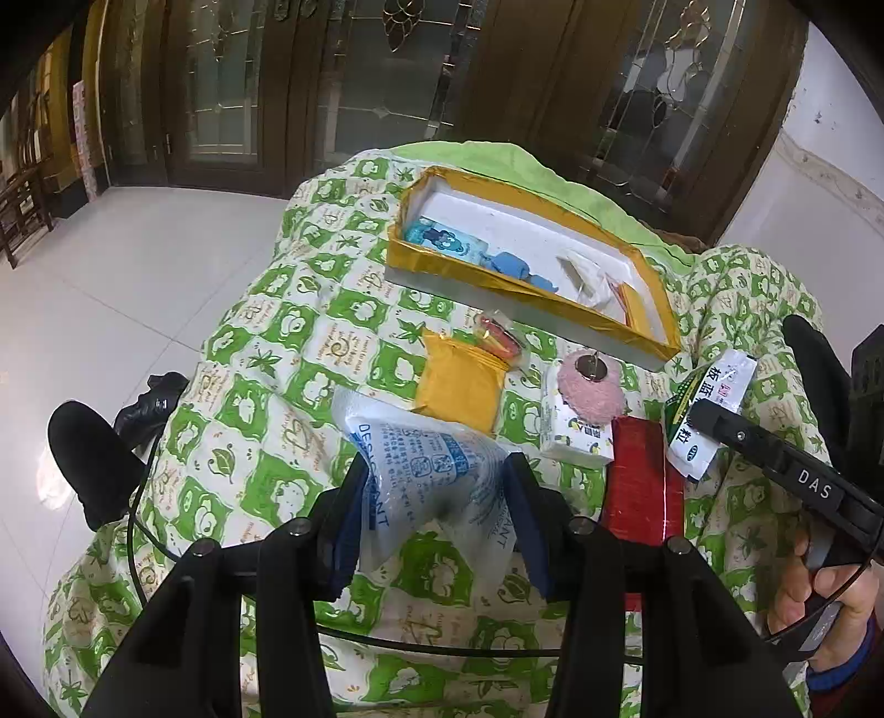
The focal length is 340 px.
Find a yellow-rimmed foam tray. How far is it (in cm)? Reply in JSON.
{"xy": [520, 222], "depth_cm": 38.6}
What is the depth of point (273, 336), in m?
0.23
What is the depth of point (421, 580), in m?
0.16
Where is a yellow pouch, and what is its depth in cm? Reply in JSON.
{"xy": [462, 380], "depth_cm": 20.6}
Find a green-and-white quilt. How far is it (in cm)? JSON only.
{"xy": [250, 447], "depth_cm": 17.6}
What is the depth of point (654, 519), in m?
0.18
